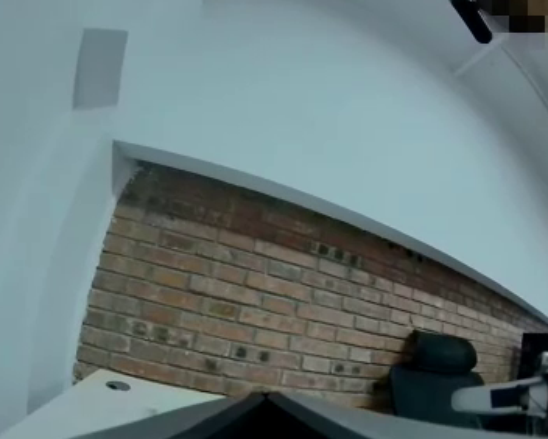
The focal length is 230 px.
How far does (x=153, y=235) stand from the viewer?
0.685m

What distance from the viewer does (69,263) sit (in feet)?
1.578

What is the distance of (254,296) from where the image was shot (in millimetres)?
712

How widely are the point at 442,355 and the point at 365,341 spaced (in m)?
0.335

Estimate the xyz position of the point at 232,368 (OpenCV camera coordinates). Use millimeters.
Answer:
(-123, 448, 610)

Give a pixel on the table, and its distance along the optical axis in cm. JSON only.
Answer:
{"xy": [64, 421], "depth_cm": 21.7}

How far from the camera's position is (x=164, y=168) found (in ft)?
2.529

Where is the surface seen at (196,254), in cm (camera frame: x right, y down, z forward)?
(-24.1, 10.5, 70.5)

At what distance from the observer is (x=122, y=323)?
0.563 meters

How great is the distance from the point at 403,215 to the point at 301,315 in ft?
1.698

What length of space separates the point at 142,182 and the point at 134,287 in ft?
1.143

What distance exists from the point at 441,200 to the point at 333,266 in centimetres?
57.4

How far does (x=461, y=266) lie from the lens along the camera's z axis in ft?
3.004

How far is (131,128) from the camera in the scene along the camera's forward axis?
62.5cm

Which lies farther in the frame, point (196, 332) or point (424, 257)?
point (424, 257)

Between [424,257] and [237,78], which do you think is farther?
[424,257]

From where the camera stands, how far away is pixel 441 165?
39.13 inches

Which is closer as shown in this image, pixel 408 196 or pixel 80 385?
pixel 80 385
